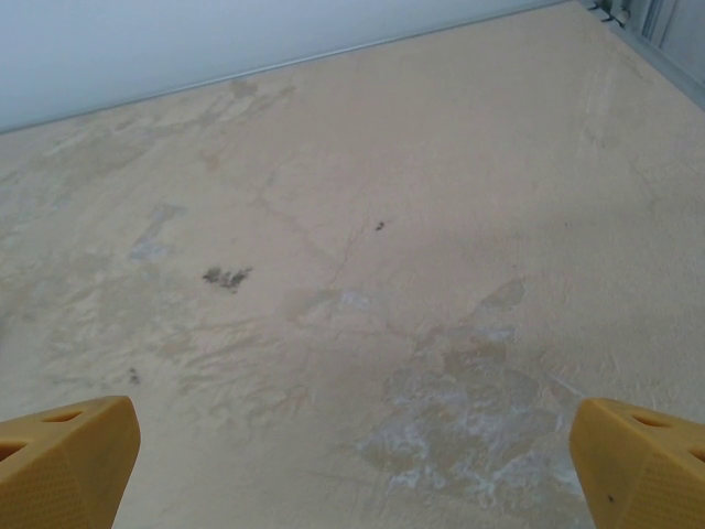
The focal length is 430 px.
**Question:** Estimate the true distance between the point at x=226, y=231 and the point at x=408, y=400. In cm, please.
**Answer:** about 17.1 centimeters

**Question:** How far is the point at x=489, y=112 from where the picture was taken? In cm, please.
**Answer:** about 32.5 centimeters

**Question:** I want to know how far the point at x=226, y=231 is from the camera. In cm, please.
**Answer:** about 29.5 centimeters

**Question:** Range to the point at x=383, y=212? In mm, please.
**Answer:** about 278 millimeters

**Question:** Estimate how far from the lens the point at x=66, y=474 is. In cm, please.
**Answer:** about 7.4 centimeters

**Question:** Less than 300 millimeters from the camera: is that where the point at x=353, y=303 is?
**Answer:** yes

